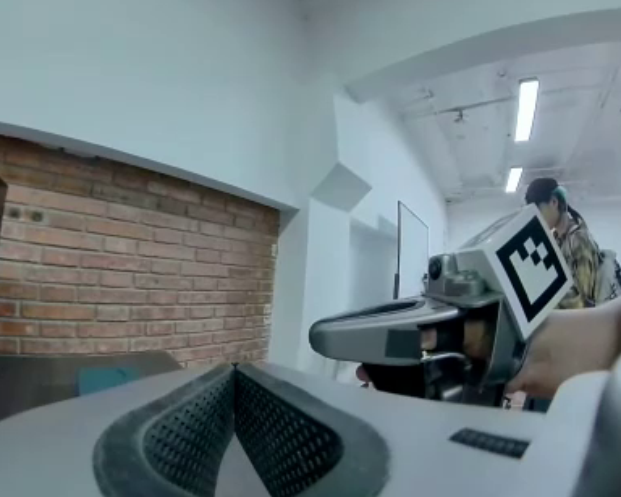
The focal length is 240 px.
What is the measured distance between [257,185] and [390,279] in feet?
5.497

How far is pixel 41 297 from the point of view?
0.427m

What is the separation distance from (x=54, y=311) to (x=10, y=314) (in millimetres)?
139

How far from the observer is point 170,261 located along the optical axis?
800 millimetres

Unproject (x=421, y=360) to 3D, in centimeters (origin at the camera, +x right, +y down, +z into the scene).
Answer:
(7.9, 7.5, 16.4)

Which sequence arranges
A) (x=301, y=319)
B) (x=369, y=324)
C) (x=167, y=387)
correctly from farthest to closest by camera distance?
(x=301, y=319) > (x=369, y=324) > (x=167, y=387)

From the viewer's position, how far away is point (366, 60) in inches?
47.45

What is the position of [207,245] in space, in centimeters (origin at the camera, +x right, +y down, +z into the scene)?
(-41.6, -1.3, 93.9)

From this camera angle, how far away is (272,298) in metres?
1.259

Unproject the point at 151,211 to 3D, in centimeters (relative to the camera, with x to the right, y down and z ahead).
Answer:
(-55.7, -13.6, 73.6)

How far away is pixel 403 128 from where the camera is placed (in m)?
3.053

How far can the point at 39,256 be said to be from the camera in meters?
0.427

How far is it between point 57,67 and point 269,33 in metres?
1.156

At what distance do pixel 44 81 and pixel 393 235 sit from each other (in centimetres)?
253.5

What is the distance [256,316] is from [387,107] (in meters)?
2.662

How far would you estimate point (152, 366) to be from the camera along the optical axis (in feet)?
2.050

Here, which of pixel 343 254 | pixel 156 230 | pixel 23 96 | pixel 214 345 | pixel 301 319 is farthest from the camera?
pixel 343 254

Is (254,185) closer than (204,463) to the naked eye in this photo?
No

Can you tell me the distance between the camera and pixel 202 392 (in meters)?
0.073

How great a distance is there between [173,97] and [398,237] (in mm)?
1808

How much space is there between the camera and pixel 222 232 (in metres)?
1.001

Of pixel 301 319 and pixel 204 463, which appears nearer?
pixel 204 463

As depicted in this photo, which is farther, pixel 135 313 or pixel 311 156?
pixel 311 156
